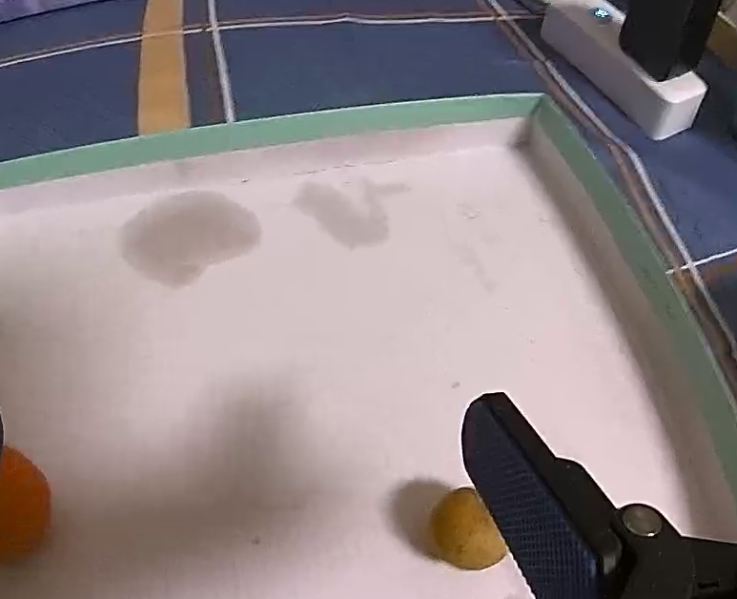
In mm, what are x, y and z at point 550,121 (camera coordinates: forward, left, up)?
(259, -89, 80)

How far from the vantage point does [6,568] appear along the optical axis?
0.148m

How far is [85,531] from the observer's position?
161mm

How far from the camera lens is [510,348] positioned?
0.707ft

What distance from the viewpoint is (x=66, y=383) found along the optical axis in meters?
0.188

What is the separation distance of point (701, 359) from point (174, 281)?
0.203 m

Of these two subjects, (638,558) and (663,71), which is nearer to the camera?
(638,558)

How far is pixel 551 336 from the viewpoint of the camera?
8.68 inches

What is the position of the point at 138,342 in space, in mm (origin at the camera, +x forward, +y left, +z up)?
(201, 83, -17)

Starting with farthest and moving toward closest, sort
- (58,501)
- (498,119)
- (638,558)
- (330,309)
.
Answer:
(498,119) → (330,309) → (58,501) → (638,558)

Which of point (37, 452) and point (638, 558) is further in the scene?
point (37, 452)

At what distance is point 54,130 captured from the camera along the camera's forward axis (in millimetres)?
256

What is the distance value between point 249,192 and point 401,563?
16.3 centimetres

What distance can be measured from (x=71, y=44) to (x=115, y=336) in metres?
0.223

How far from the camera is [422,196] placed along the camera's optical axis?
0.255m

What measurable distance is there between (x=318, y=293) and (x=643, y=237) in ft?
0.433

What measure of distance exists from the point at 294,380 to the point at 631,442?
0.127 meters

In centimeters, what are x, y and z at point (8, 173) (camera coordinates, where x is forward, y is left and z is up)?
(21.2, 15.3, 5.3)

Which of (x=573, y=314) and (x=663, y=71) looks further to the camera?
(x=663, y=71)

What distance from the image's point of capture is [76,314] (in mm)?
204

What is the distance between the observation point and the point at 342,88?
0.960 feet

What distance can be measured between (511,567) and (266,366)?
0.358 ft

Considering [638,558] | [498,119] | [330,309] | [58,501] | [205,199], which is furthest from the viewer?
[498,119]
